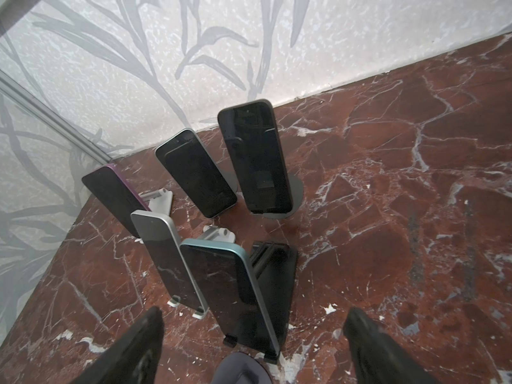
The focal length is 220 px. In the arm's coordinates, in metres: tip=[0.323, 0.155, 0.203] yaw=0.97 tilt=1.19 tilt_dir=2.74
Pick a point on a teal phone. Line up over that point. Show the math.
Teal phone: pixel (234, 292)
Going straight down, the gripper lands at: (327, 352)
Gap right in the image ≈ -0.056 m
Gap up in the image ≈ 0.038 m
Image right, in the arm's axes = (cos(yaw), sin(yaw)) = (cos(0.97), sin(0.97)) = (0.565, 0.825)
Image up, in the arm's axes = (-sin(yaw), cos(yaw)) = (-0.825, 0.565)
Move = gap right × image right + gap up × image up = -0.056 × (0.565, 0.825) + 0.038 × (-0.825, 0.565) = (-0.063, -0.025) m
Target = tip + move = (0.323, 0.155) + (-0.063, -0.025) = (0.260, 0.130) m
Length of the move = √((-0.063)² + (-0.025)²) = 0.068 m
Already lined up (within 0.02 m)? 0.068 ≥ 0.02, so no
